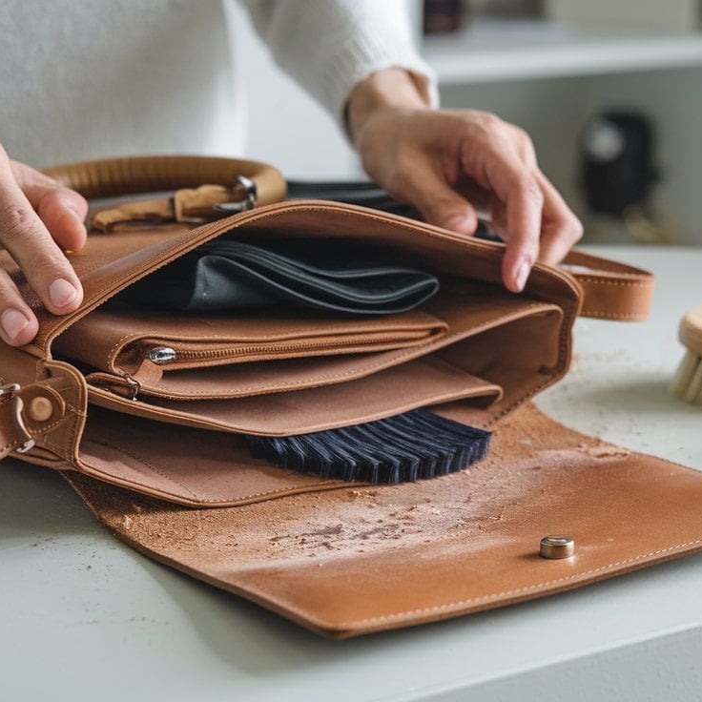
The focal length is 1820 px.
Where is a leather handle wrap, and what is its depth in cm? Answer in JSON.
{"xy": [164, 176], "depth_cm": 117.2}
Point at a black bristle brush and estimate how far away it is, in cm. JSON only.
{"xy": [380, 449], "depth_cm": 97.6}
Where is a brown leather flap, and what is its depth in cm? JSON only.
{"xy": [454, 529], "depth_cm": 90.8}
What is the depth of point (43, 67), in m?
1.36
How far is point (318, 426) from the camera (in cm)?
96.9
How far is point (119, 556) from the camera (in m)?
0.90
